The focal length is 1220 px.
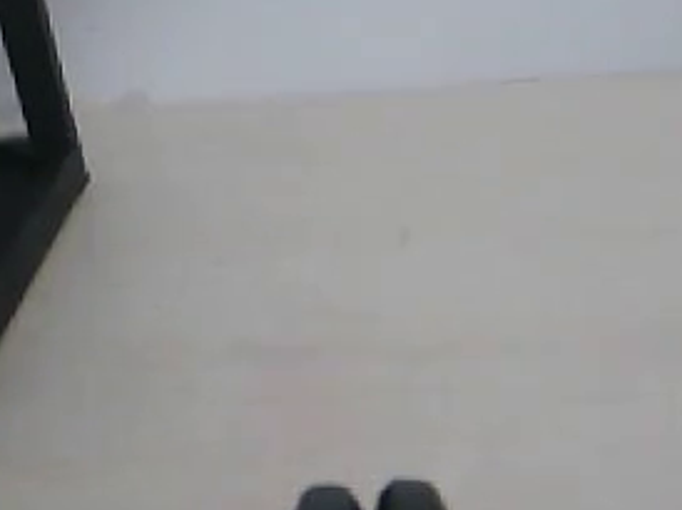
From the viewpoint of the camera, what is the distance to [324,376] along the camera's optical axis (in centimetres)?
48.3

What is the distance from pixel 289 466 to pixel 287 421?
0.026 m

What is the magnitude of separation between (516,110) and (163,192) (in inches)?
7.75

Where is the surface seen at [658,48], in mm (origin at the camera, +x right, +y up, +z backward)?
(175, 114, -671)

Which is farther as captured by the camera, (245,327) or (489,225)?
(489,225)

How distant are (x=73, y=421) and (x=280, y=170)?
20.8cm

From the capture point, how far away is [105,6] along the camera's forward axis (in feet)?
2.292

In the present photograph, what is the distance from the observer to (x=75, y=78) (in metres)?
0.725

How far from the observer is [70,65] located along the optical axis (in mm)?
721

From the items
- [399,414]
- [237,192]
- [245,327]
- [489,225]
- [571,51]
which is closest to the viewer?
[399,414]

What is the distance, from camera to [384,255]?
21.88 inches

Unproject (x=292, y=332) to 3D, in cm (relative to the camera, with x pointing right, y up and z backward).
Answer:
(-2.0, -3.2, -51.3)

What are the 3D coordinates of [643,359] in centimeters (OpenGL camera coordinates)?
(11.6, -4.0, -46.6)

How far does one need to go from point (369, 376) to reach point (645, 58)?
0.974 feet

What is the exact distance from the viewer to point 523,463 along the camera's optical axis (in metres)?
0.425

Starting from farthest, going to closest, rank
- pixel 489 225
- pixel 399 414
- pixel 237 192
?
pixel 237 192
pixel 489 225
pixel 399 414

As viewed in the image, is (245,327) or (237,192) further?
(237,192)

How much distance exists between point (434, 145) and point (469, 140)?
19 mm

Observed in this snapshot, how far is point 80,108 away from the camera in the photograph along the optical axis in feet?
2.413

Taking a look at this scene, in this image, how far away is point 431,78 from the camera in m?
0.698

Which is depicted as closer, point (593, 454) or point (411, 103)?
point (593, 454)

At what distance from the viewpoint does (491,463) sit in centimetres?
42.7

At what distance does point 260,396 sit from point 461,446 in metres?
0.086
